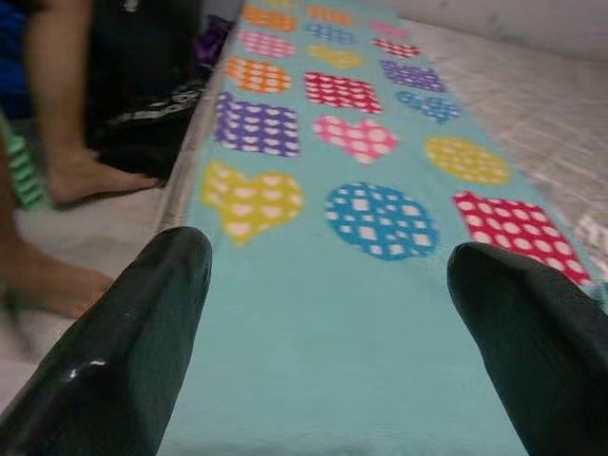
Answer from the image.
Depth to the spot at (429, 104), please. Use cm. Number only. 73.8
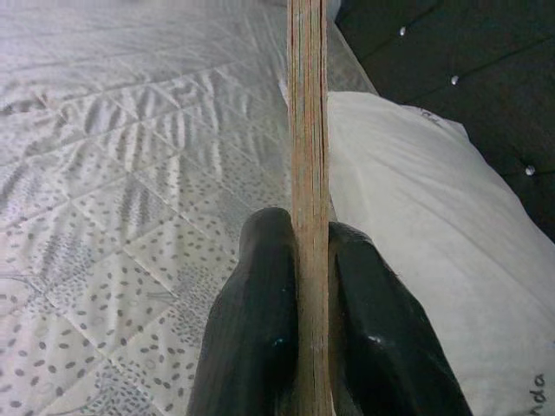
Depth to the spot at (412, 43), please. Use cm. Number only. 92.6
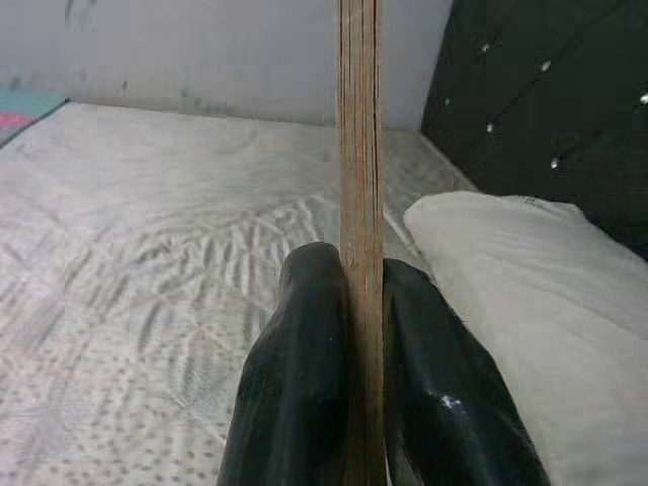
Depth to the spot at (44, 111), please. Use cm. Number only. 116.9
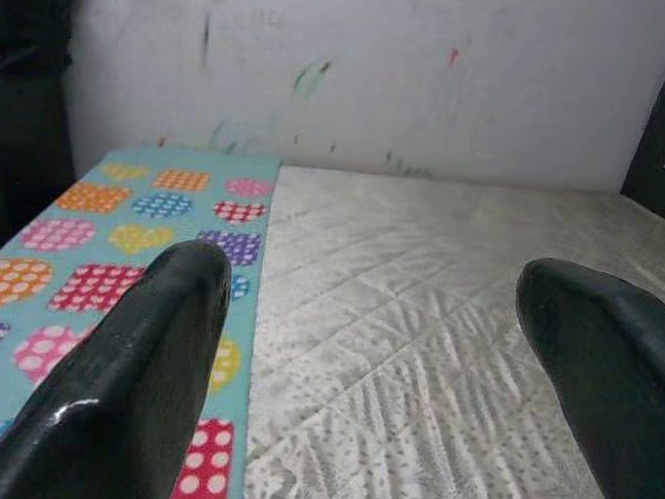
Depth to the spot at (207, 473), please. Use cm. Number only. 51.4
